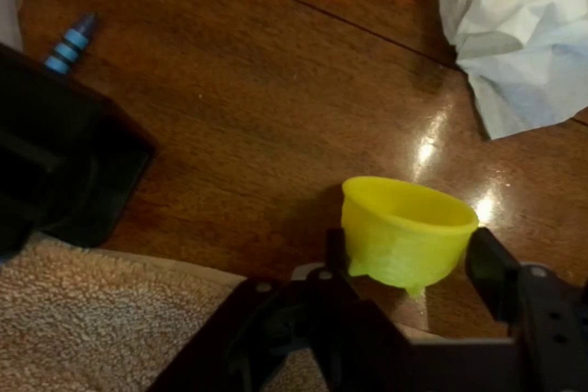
Query: Estimate the small yellow cup at column 404, row 239's real width, not how big it looks in the image. Use inches. No need to be exact. Tell me briefly.
Result: Around 2 in across.
Query: What distance separates the blue crayon at column 68, row 48 from the camera (inches)? No need to be exact. Tell me briefly.
Result: 7 in, roughly.
Query: How much distance separates the camera from the small yellow cup at column 404, row 239 (inches)? No need to be exact. Tell me briefly.
Result: About 6 in.
